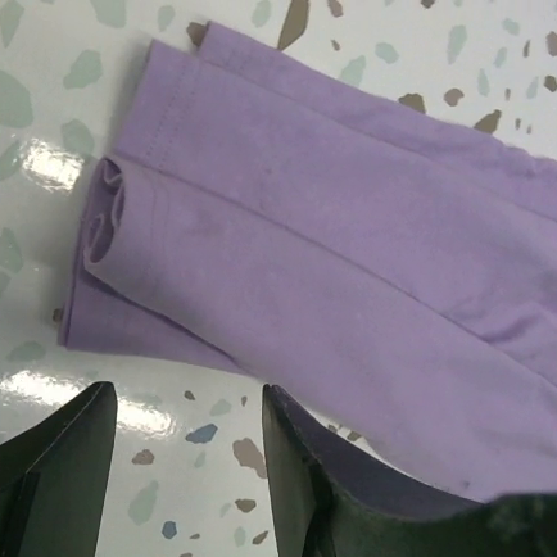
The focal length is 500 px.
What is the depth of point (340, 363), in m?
0.25
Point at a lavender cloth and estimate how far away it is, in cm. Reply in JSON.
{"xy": [356, 257], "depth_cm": 25.2}
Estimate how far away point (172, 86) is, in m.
0.19
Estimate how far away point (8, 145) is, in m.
0.17
